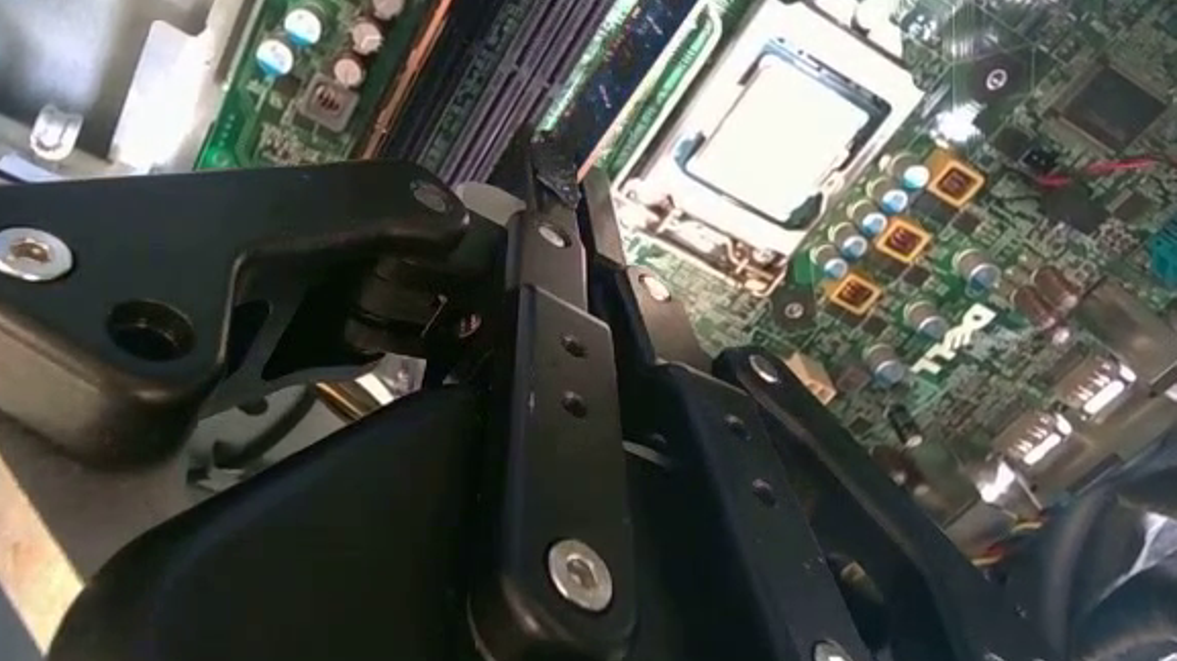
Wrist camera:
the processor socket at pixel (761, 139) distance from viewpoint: 19.1 cm.
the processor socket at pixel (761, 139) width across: 6.6 cm.
